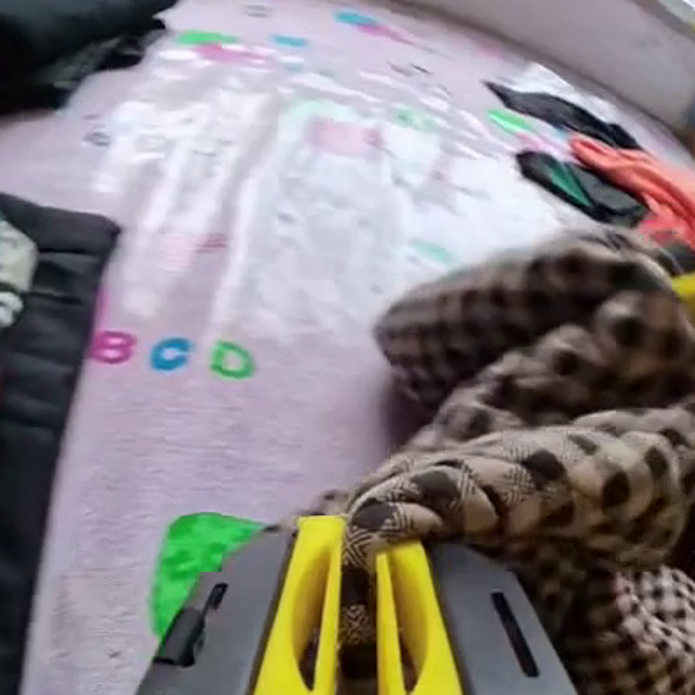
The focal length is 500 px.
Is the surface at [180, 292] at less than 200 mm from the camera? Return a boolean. false
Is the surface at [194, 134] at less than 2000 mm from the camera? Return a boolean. true
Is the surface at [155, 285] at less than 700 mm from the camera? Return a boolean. true
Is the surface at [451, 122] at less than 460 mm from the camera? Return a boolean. false
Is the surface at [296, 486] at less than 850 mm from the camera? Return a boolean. true
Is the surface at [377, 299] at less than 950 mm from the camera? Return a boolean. true
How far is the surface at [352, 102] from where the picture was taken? 915 mm
